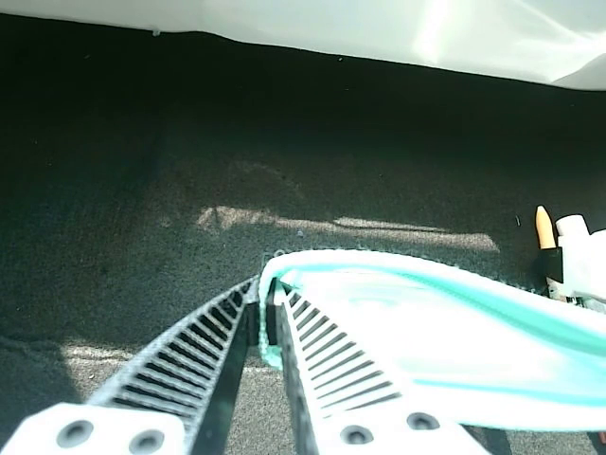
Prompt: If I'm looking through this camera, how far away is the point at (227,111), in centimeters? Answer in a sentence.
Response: The point at (227,111) appears at a camera distance of 31.0 cm.

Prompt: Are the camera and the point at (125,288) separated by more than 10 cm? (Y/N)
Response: Y.

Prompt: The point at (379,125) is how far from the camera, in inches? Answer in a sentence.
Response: In this image, the depth of the point at (379,125) is roughly 12.1 in.

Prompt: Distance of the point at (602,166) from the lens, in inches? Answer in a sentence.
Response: From where the picture was taken, the point at (602,166) is about 11.8 in away.

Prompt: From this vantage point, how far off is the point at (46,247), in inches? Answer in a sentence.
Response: The camera is separated from the point at (46,247) by 11.0 in.

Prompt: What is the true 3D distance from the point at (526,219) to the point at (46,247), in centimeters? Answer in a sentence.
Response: Taking depth into account, the point at (526,219) and the point at (46,247) are 31.9 cm apart.

